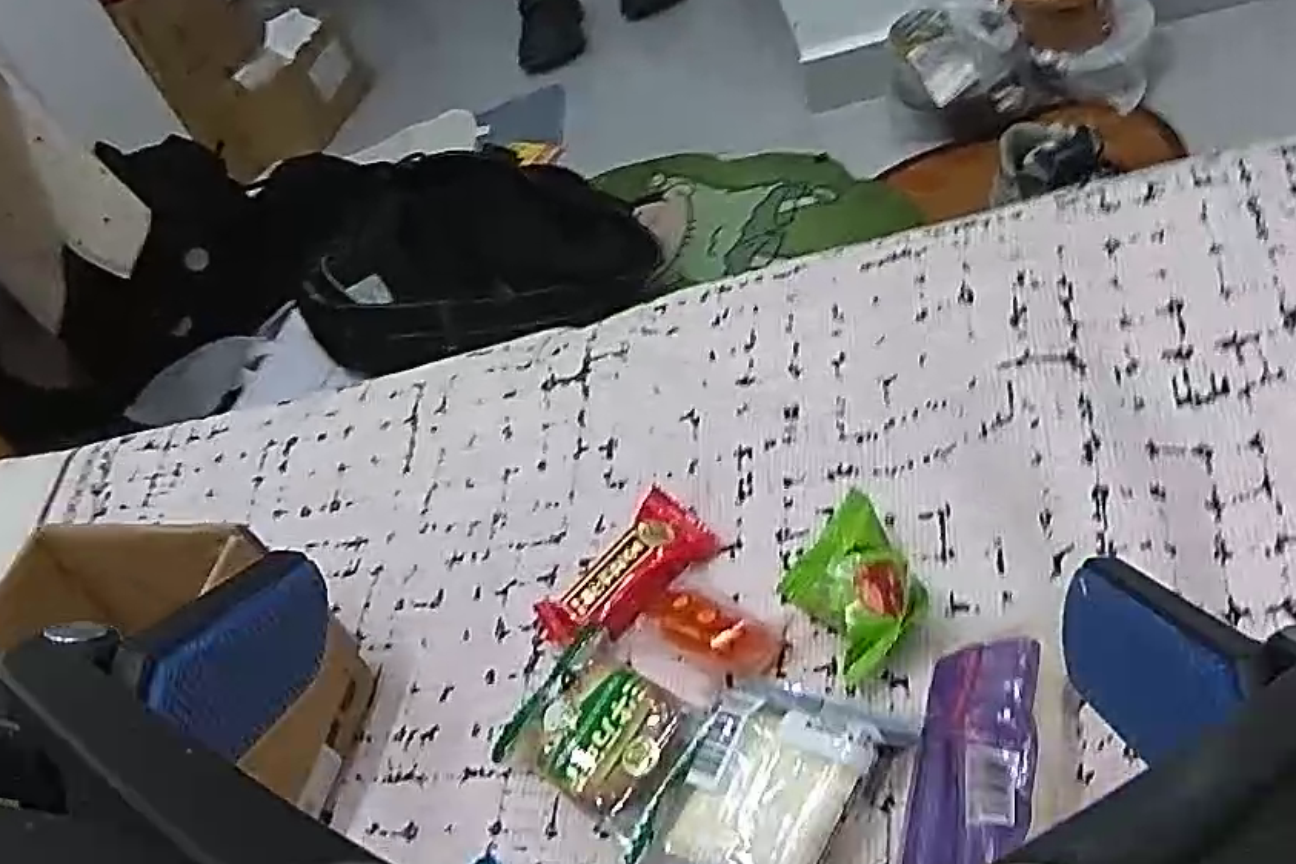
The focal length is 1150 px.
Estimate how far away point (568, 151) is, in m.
1.721
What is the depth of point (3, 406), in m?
1.538
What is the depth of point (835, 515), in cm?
38.6
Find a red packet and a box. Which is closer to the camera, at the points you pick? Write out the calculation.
Red packet: pixel (663, 538), depth ≈ 42.4 cm
Box: pixel (295, 94), depth ≈ 203.5 cm
Comparison: 42.4 < 203.5
Closer to the camera: red packet
